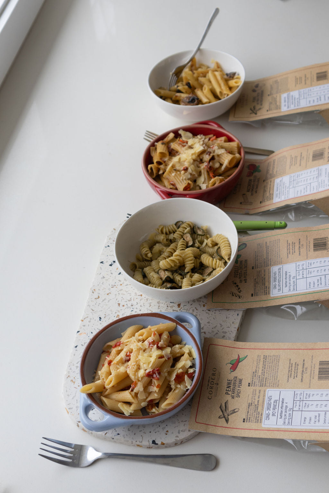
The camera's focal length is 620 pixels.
Prompt: The red ceramic bowl near (197, 194): less than 70 inches from camera?
Response: yes

Prompt: Is the surface at (182, 227) out past 10 inches from the camera?
Response: yes

Prompt: Distance of the surface at (161, 217) relative to the blue ceramic bowl with handles near (115, 333), in inches?
Response: Somewhere around 7.0 inches.

Prompt: I'd like to know which is nearer the camera: the white ceramic bowl near (169, 217) or the metal fork near (92, 455).
Response: Going with the metal fork.

Prompt: What's the 3D distance the white bowl with fusilli near (176, 249) to the white ceramic bowl near (169, 217), in inches?
Response: Around 2.3 inches.

Prompt: Say the depth of the white bowl with fusilli near (176, 249). In inches, please.
Response: It's about 30.0 inches away.

Prompt: The surface at (187, 168) vs the blue ceramic bowl with handles near (115, 333): is the first one farther from the camera?
Response: yes

